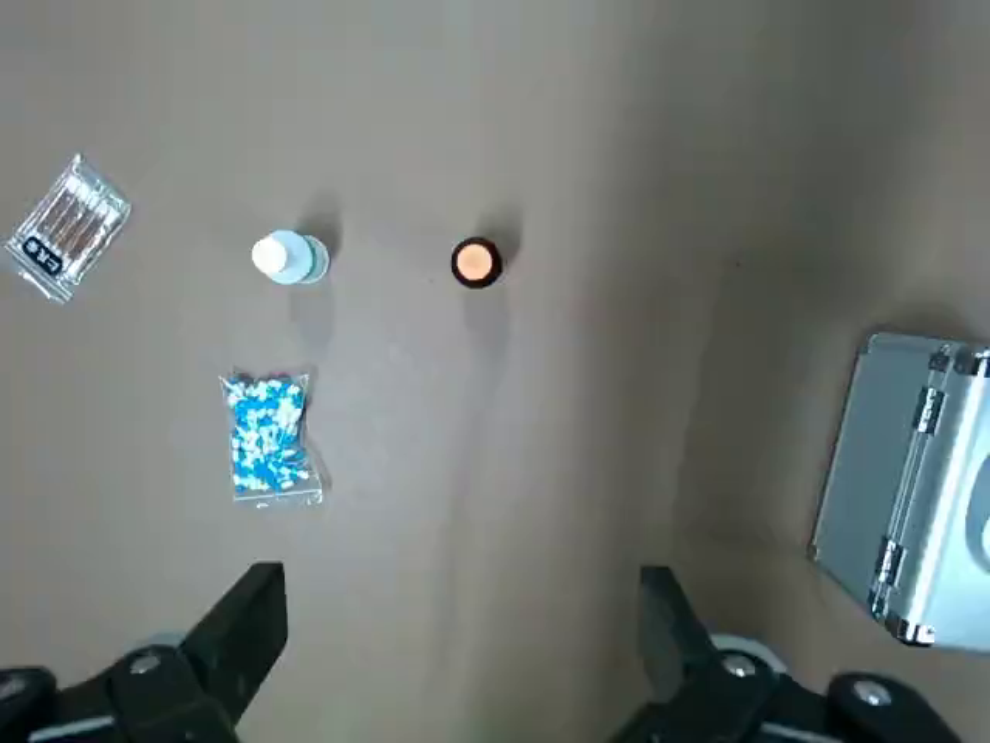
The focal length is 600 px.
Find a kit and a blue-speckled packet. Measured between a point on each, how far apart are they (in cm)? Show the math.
Kit: at (913, 489), depth ≈ 49.3 cm
Blue-speckled packet: at (271, 435), depth ≈ 60.9 cm
Gap in the image plane ≈ 57.6 cm
Depth gap = 60.9 - 49.3 = 11.6 cm
Straight-line distance = √(gap in the image plane² + depth gap²) = √(57.6² + 11.6²) = 58.8 cm
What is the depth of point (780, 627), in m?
0.643
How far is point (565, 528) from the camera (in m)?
0.630
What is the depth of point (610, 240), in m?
0.583
